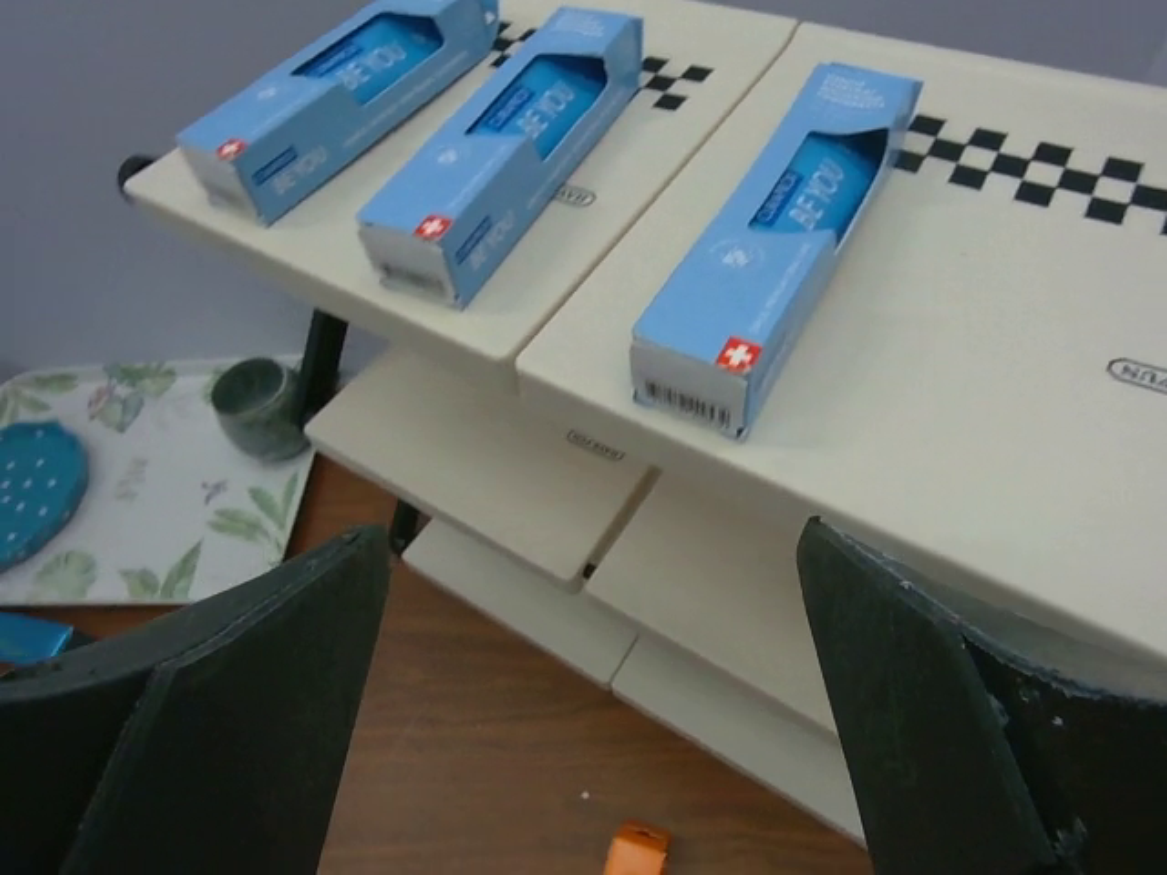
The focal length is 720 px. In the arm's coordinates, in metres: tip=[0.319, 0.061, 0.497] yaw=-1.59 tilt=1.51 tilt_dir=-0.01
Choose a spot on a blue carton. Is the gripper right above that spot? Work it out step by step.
Blue carton: at (715, 336)
Spot straight below the gripper: (674, 850)
Offset right in the image ≈ 0.032 m
Offset up in the image ≈ 0.068 m
Image right, in the arm's axes = (cos(yaw), sin(yaw)) = (cos(-1.59), sin(-1.59)) = (-0.019, -1.000)
Image up, in the arm's axes = (-sin(yaw), cos(yaw)) = (1.000, -0.019)
Move = offset right · image right + offset up · image up = 0.032 · (-0.019, -1.000) + 0.068 · (1.000, -0.019) = (0.067, -0.033) m
New position = tip + move = (0.319, 0.061) + (0.067, -0.033) = (0.386, 0.028) m
Distance to move = √(0.067² + (-0.033)²) = 0.075 m
Lined up (within 0.02 m)? 0.075 ≥ 0.02, so no
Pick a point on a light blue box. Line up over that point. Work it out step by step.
Light blue box: at (298, 126)
Spot straight below the gripper: (674, 850)
Offset right in the image ≈ -0.125 m
Offset up in the image ≈ 0.205 m
Image right, in the arm's axes = (cos(yaw), sin(yaw)) = (cos(-1.59), sin(-1.59)) = (-0.019, -1.000)
Image up, in the arm's axes = (-sin(yaw), cos(yaw)) = (1.000, -0.019)
Move = offset right · image right + offset up · image up = -0.125 · (-0.019, -1.000) + 0.205 · (1.000, -0.019) = (0.207, 0.121) m
New position = tip + move = (0.319, 0.061) + (0.207, 0.121) = (0.526, 0.182) m
Distance to move = √(0.207² + 0.121²) = 0.240 m
Already lined up (within 0.02 m)? 0.240 ≥ 0.02, so no
